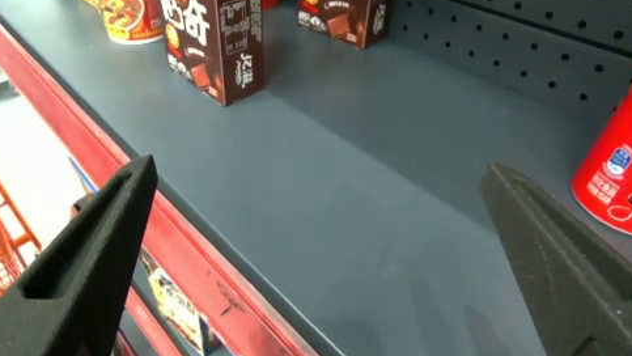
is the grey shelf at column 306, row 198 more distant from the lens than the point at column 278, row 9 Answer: No.
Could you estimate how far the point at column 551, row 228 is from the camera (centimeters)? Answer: 9.8
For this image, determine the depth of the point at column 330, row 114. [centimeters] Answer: 36.6
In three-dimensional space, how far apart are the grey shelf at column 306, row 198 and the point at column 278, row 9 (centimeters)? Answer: 31.1
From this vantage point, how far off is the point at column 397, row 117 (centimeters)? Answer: 36.5
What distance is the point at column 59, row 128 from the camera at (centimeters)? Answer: 39.2
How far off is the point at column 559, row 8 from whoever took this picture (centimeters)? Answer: 36.4
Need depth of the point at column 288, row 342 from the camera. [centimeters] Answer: 22.7
